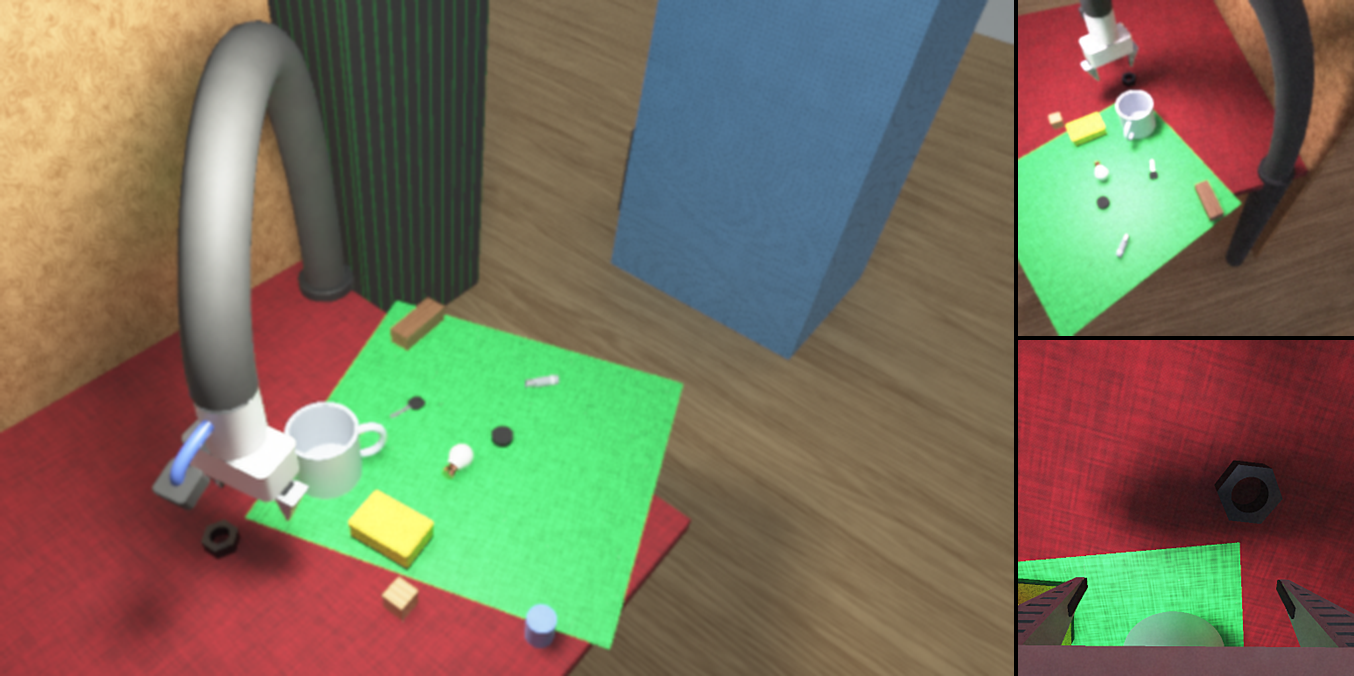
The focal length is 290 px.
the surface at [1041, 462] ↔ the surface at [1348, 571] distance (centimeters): 25.0
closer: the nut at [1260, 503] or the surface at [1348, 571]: nut at [1260, 503]
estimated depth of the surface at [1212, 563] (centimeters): 22.9
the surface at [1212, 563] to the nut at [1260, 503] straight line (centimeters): 6.3
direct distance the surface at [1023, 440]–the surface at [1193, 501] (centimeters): 12.6
